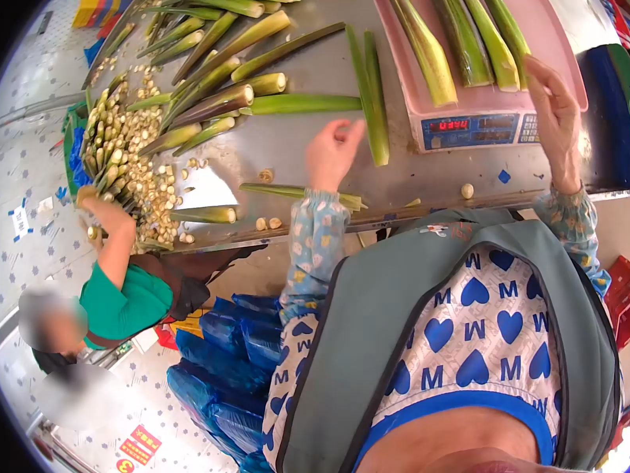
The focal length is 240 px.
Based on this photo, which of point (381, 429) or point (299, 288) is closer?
point (381, 429)

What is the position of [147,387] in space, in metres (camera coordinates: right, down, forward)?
(-1.940, 1.683, 1.817)

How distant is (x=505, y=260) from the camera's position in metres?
0.168

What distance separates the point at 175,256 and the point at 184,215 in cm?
14.0

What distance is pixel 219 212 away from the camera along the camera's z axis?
0.621 metres

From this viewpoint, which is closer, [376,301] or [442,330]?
[442,330]

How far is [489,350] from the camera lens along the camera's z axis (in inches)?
4.97

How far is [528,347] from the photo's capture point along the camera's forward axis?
109mm

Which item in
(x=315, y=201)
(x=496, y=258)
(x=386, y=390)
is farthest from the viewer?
(x=315, y=201)

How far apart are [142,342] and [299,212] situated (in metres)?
2.215

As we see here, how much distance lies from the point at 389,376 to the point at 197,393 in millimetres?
1040

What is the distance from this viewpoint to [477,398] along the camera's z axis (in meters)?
0.106

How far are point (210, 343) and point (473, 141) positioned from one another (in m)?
1.502

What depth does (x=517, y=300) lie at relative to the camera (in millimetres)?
137

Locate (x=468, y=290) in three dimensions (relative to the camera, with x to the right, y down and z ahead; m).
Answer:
(0.130, 0.047, 0.172)

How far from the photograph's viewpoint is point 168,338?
2222 mm

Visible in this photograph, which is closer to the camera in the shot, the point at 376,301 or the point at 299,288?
the point at 376,301

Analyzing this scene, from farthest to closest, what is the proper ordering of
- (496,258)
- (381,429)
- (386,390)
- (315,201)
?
(315,201)
(496,258)
(386,390)
(381,429)

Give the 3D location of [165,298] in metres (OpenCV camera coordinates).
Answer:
(-0.489, 0.198, 0.653)

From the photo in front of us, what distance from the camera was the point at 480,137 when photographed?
1.052 ft

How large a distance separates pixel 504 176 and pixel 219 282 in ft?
6.543

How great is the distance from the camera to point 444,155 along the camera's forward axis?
15.64 inches

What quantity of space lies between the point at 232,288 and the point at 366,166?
1.678 m
